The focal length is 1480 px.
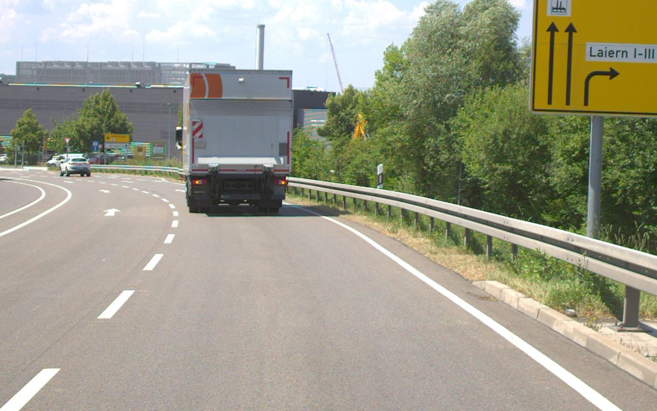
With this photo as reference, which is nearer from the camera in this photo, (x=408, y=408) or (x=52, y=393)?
(x=408, y=408)

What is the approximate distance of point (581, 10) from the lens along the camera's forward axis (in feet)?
68.9

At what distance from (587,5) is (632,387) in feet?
39.4

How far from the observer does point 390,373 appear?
34.2ft

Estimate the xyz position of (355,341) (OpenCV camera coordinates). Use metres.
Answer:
(0.22, 1.10, 12.11)

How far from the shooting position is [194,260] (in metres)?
21.3

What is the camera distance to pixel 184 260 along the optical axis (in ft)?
69.7

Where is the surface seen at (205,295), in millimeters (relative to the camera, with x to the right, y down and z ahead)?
(-1339, 967, 16136)

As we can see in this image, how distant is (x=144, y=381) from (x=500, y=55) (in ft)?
193

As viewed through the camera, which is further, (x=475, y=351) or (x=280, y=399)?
(x=475, y=351)

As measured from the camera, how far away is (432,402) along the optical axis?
923 cm

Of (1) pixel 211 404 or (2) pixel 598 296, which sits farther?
(2) pixel 598 296

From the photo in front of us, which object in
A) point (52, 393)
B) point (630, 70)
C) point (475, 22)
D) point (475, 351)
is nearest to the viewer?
point (52, 393)

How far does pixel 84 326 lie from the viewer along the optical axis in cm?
1312

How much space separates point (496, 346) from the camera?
11.9m

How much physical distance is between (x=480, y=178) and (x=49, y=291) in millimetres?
51902

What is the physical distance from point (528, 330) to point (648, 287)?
4.29 feet

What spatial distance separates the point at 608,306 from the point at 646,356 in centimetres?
302

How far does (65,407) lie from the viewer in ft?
29.4

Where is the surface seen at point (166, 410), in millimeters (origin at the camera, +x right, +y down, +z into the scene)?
(-970, 1220, 8890)

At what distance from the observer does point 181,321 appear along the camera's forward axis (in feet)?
44.9

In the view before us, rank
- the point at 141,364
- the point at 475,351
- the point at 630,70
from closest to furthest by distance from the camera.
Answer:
the point at 141,364 → the point at 475,351 → the point at 630,70

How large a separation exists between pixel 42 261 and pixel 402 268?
5.07m
